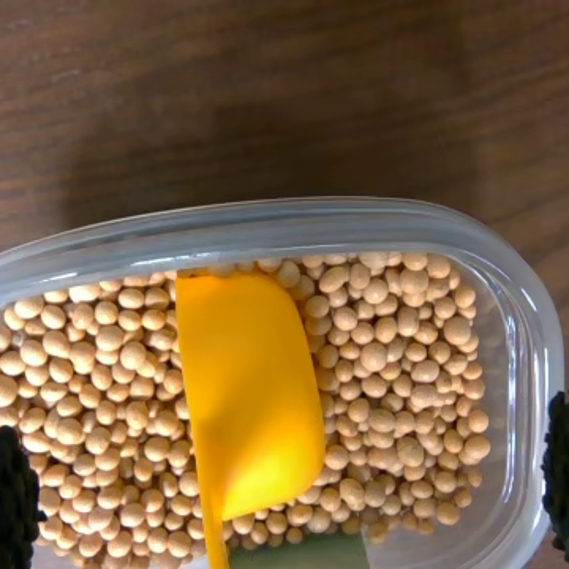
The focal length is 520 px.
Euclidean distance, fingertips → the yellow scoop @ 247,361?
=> The yellow scoop @ 247,361 lies roughly 0.035 metres from the fingertips.
